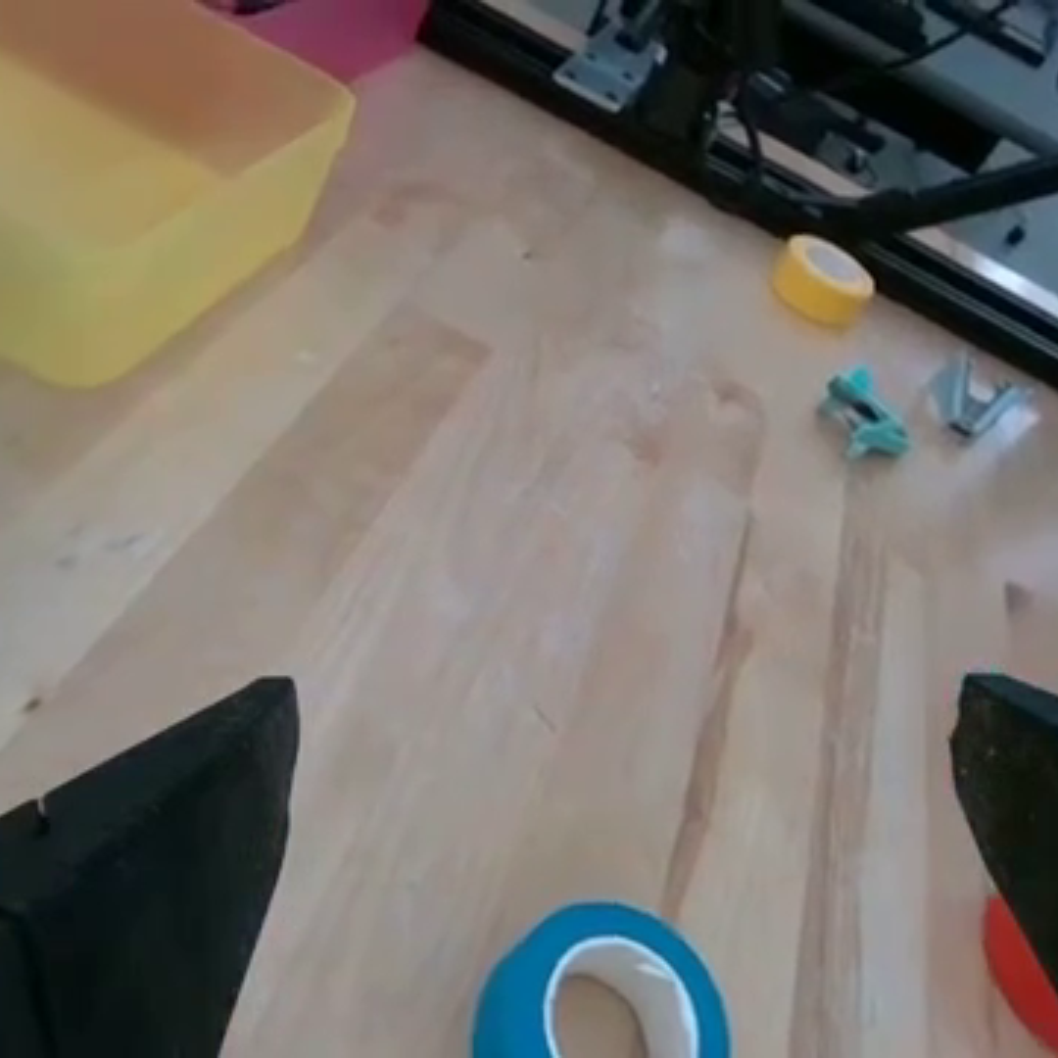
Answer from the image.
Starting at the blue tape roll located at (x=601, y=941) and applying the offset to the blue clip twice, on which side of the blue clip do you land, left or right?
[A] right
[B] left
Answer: [A]
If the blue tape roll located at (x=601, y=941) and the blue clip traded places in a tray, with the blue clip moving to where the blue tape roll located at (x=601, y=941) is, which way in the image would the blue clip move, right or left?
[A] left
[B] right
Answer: [A]
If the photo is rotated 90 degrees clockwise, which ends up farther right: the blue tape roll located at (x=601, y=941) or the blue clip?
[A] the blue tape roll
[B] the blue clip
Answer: [B]
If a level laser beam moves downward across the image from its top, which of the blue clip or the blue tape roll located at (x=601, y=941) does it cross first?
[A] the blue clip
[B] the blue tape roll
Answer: [A]
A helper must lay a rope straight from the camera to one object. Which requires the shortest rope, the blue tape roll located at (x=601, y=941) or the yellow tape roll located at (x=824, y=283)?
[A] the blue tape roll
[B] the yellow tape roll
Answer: [A]
